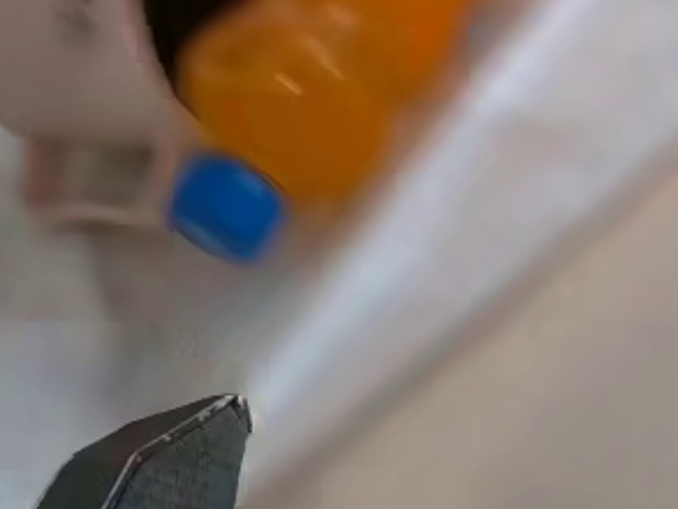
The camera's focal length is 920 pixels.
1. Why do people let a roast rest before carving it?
Resting helps the meat hold on to its juices, so less runs out when it's cut.
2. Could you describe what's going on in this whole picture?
A blurry, tilted close-up shows a clear-looking bottle of something orange with a blue cap, next to a pale pinkish container with a handle and a dark opening. The surfaces around them are whitish and beige, with a bright diagonal band crossing the view. A dark, angular gripper tip pokes in at the lower left.
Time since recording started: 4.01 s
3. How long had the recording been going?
It had been going for 4.01 s.
4. Which has more distance from the camera: the spot at (160, 480) or the pinkish mug at pixel (109, 31)?
the pinkish mug at pixel (109, 31)
5. how far is it the pinkish mug at pixel (109, 31) to the spot at (98, 327)
Give it in centimetres. Roughly is fine. Spell it out.
seven centimetres
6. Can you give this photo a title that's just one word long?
Tilted
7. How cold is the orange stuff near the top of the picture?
Can't tell from a photo.
8. Need depth of the spot at (65, 260) from the camera. Give it in centimetres. Roughly is fine. Spell it out.
twenty-four centimetres
